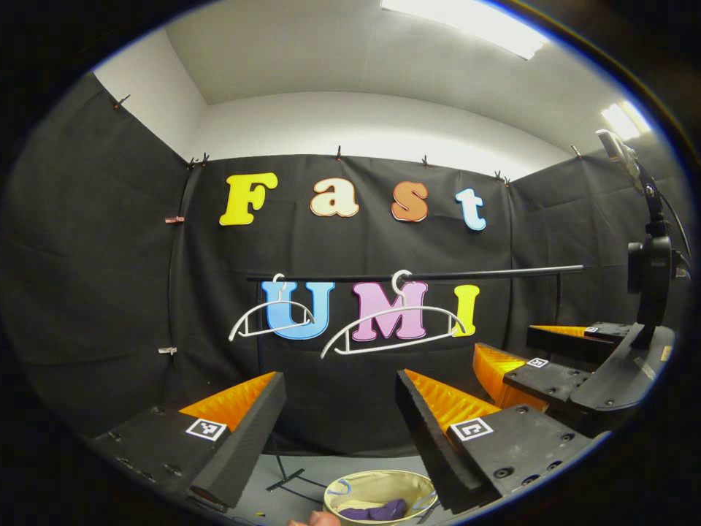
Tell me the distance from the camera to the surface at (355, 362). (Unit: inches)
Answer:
Approx. 38.1 inches
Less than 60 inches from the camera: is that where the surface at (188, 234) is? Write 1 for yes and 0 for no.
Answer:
1
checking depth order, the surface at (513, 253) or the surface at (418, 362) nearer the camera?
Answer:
The surface at (418, 362)
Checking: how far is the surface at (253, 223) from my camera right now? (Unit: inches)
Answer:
Approx. 40.0 inches
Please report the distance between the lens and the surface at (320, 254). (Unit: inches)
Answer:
Approx. 41.6 inches
